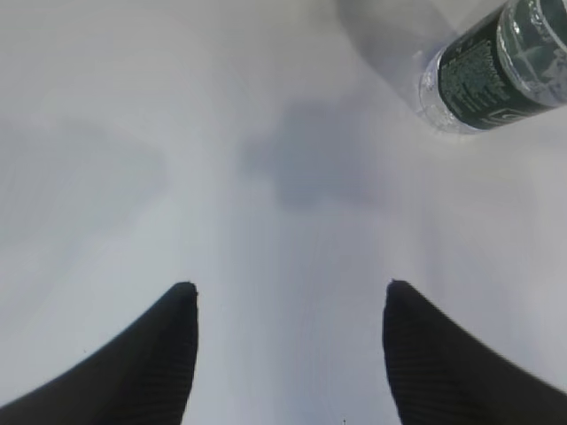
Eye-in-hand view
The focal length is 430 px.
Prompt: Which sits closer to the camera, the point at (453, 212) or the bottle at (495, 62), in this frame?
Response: bottle at (495, 62)

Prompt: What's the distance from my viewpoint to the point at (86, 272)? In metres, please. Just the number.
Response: 0.244

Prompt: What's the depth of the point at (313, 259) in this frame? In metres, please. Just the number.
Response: 0.266

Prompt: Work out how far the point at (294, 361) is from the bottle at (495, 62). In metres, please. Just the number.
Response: 0.194

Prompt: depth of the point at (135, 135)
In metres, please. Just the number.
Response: 0.252

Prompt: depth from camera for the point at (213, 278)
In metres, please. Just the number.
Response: 0.256

